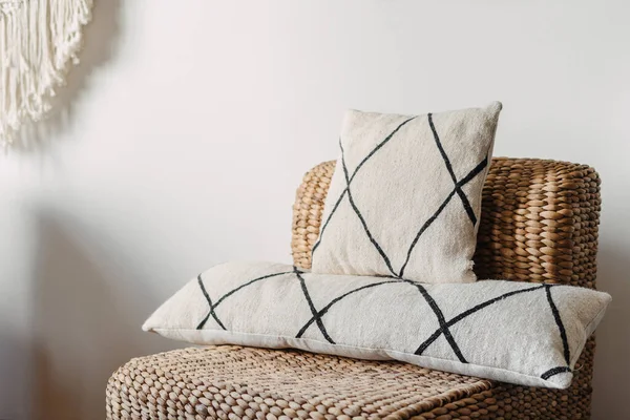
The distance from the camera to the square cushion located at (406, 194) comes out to 2.68 meters.
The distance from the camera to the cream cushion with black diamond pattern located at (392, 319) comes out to 2.46 meters.
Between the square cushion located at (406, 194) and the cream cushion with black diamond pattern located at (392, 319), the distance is 0.34 meters.
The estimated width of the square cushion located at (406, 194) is 0.38 meters.
